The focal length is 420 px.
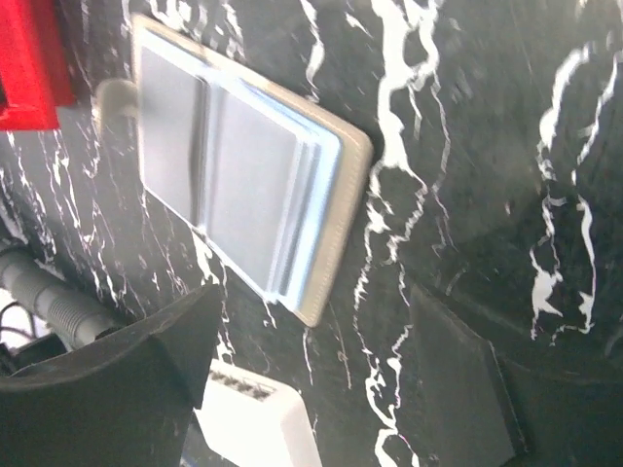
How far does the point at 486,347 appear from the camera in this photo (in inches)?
3.25

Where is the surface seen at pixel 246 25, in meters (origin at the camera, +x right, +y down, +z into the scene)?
(-0.027, -0.088, 0.180)

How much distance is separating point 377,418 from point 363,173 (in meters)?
0.129

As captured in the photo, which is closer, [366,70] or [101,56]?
[366,70]

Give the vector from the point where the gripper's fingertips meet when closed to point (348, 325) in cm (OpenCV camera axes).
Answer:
(1.7, 2.4, 5.4)

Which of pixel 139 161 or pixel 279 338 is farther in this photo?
pixel 139 161

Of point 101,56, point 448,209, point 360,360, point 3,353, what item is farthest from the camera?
point 3,353

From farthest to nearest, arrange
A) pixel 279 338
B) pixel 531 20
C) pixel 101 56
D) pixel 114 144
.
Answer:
1. pixel 114 144
2. pixel 101 56
3. pixel 279 338
4. pixel 531 20

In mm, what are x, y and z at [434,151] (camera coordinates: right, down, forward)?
(42, -28, 144)

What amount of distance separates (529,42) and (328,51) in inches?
2.78

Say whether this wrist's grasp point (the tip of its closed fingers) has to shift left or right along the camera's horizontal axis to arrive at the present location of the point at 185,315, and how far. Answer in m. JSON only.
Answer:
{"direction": "left", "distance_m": 0.034}

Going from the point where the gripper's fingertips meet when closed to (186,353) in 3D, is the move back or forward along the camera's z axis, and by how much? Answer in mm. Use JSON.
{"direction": "back", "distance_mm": 39}

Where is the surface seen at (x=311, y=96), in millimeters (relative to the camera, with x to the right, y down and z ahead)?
(0, -55, 171)

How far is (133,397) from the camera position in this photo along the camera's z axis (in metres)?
0.079

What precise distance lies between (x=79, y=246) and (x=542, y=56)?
43.5 cm

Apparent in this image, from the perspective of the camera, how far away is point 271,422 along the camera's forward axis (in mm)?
243

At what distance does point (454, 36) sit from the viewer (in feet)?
0.417

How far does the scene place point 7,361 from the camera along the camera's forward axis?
1.667ft

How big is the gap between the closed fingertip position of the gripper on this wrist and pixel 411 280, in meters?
0.044

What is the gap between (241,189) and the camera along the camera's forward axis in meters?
0.200

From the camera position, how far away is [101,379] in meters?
0.069

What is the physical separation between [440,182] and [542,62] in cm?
4.7

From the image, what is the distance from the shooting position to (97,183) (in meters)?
0.341

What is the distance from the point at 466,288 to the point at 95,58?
10.44 inches

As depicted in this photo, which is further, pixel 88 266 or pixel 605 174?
pixel 88 266

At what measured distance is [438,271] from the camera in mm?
160

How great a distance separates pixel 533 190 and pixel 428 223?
0.127ft
